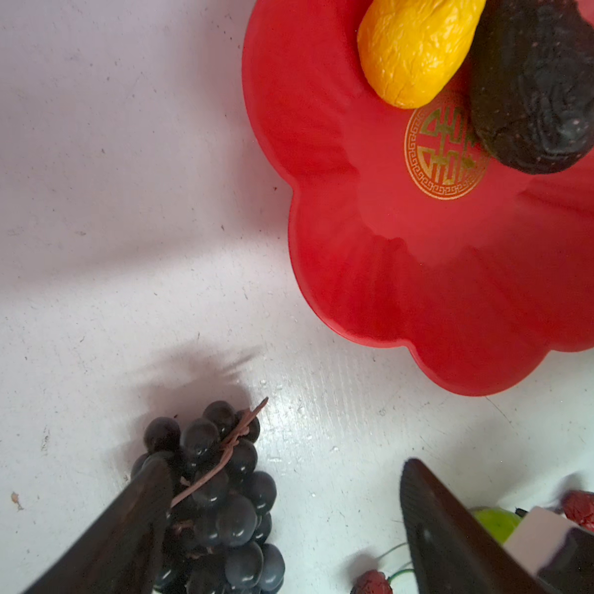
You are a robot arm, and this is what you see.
Query: To reach the avocado from the image centre, should the gripper move away from or towards the image's right edge?
Result: Towards
Query: Would it be wrong to say the gripper is to the left of the avocado in the wrist camera image?
Result: No
